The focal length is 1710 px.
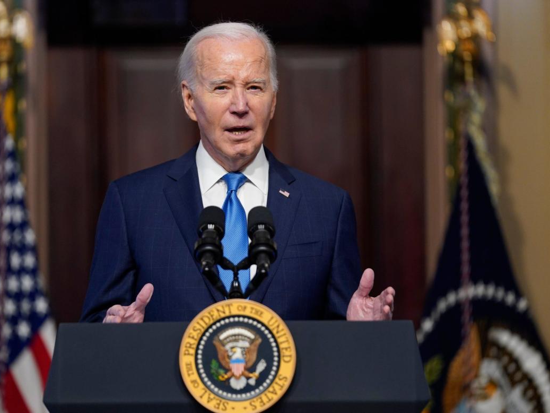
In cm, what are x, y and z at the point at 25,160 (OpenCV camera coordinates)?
(-122, -23, 836)

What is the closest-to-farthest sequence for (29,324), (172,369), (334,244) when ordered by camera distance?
(172,369)
(334,244)
(29,324)

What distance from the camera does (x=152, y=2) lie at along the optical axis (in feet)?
29.8

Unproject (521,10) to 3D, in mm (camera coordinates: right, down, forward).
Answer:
(1257, -1001, 8744)

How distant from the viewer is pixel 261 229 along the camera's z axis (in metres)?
3.40

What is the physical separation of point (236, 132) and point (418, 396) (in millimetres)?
1322

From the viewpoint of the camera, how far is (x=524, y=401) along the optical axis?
8103 millimetres

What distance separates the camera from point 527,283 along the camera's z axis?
8.63 metres

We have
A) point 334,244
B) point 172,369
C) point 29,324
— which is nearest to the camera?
point 172,369

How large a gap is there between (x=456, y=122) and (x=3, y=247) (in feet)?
7.63

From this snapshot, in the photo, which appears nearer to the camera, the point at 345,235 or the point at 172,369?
the point at 172,369

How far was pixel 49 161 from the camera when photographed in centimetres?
890

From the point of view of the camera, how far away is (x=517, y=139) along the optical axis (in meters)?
8.67

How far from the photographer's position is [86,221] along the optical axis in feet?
29.2

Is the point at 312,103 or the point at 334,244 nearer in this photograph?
the point at 334,244

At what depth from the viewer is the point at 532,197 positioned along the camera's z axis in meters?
8.67

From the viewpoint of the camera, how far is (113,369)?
10.4ft

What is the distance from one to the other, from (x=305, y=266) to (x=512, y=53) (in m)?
4.65

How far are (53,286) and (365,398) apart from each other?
5.89 meters

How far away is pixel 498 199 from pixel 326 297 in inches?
168

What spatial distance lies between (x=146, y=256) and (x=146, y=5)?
5.03 m

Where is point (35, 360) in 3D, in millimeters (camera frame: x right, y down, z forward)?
(-1134, 726, 8078)

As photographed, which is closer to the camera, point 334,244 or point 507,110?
point 334,244
